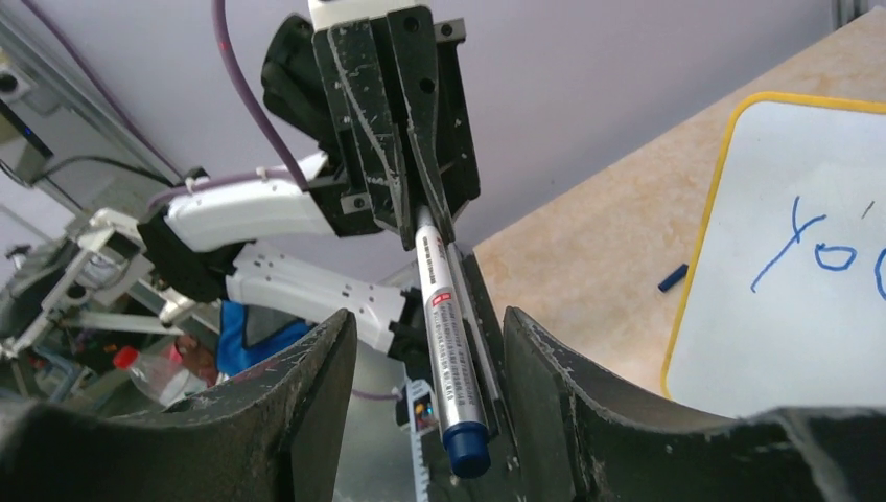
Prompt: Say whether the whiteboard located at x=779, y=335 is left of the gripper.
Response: Nope

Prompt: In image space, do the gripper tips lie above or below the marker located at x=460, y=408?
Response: Above

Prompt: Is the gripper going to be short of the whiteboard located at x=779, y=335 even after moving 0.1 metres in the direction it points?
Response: Nope

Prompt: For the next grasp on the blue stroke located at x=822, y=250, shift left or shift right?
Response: Right

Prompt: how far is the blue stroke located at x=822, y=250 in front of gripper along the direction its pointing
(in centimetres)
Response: ~11 centimetres

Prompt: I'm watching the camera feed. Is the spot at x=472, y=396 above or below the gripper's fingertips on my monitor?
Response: Below

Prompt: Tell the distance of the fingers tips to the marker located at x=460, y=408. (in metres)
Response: ~0.05 metres

